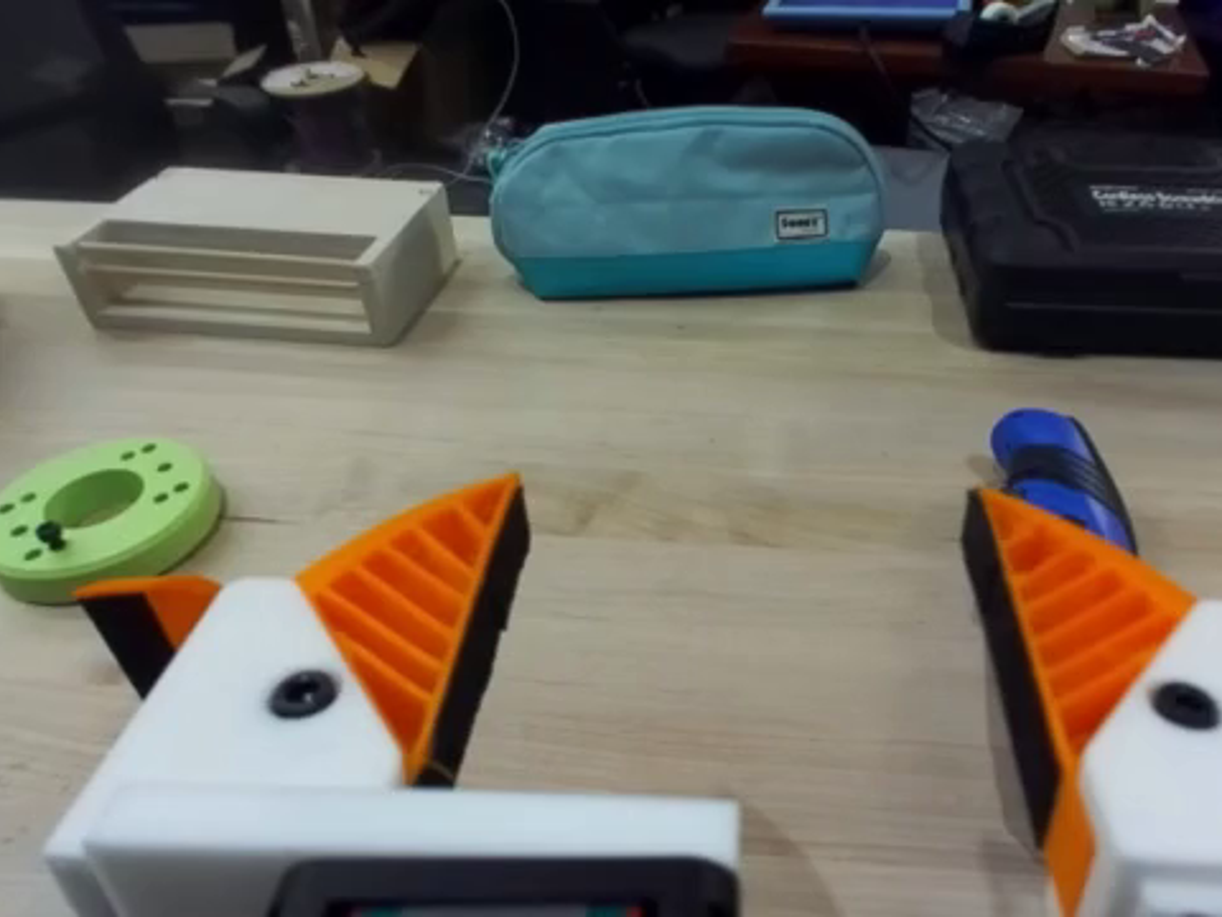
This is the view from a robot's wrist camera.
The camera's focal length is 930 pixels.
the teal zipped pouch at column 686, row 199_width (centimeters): 11
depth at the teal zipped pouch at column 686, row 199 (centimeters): 55
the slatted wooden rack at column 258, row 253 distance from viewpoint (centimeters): 53
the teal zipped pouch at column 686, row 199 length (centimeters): 24
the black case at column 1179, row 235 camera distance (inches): 20
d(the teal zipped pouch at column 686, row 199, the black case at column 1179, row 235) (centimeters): 28
